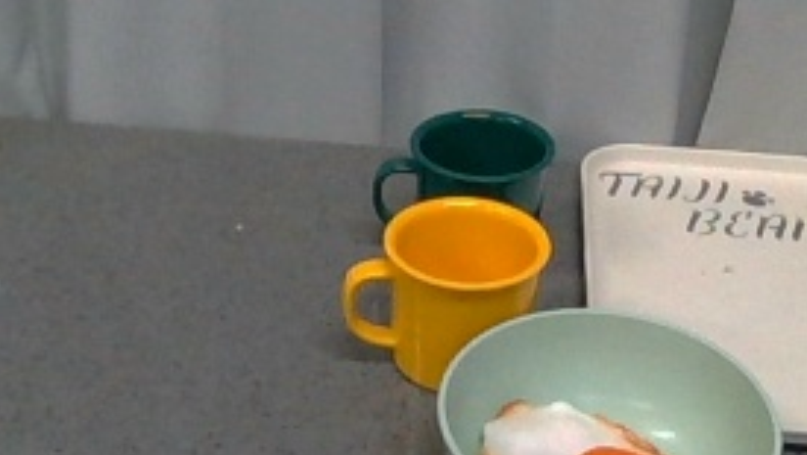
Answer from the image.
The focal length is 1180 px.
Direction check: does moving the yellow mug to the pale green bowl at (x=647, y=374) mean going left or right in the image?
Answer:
right
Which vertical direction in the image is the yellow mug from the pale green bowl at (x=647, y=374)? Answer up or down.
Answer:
up
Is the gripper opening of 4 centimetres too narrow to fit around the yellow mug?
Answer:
yep
